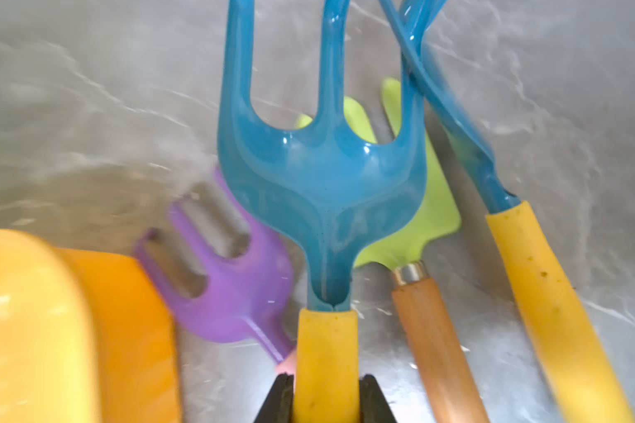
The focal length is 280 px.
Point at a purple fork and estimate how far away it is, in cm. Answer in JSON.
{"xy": [235, 311], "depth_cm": 14.4}
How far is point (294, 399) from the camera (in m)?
0.078
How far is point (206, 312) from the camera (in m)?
0.148
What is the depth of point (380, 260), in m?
0.151
